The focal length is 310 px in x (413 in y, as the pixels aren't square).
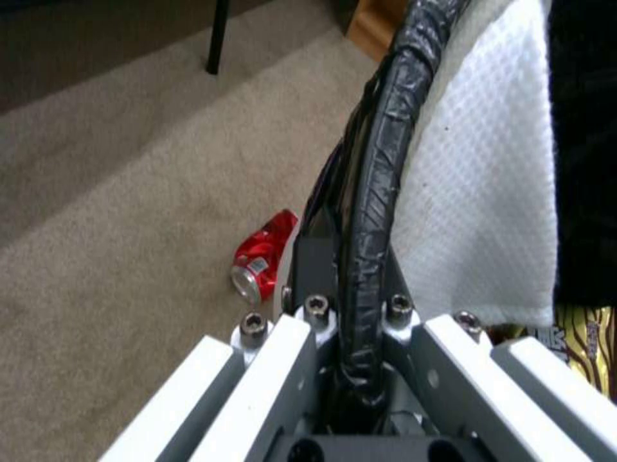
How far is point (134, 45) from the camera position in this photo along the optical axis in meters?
0.61

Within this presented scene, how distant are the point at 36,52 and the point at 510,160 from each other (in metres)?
0.67

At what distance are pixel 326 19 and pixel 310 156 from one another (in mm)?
602

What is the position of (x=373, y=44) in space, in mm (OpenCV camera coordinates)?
(233, -480, 1083)

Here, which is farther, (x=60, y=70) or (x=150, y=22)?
(x=150, y=22)

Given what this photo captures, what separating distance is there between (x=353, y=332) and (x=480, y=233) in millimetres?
74

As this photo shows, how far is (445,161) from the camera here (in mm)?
111

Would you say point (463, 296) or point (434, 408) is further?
point (463, 296)

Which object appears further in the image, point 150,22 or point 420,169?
point 150,22

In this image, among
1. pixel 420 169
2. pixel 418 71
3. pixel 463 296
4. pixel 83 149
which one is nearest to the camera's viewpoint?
pixel 418 71

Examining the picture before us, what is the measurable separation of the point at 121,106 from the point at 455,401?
60.4 cm

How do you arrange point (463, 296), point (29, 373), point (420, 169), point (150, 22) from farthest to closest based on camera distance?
point (150, 22) > point (29, 373) > point (463, 296) > point (420, 169)

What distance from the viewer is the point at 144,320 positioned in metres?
0.39

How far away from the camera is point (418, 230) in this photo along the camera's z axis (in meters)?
0.13

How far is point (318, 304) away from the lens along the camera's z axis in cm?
9.4

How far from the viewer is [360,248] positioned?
3.49 inches

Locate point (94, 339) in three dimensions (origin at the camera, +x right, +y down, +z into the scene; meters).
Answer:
(-0.243, 0.096, 0.355)

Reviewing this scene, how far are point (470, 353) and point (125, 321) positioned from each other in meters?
0.41

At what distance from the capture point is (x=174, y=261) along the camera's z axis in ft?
1.45

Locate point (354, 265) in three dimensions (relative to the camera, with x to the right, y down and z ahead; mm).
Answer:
(14, 8, 89)

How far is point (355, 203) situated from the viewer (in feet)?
0.30

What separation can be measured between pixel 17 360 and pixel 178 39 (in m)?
0.55

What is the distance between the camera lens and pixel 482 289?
14.4 cm
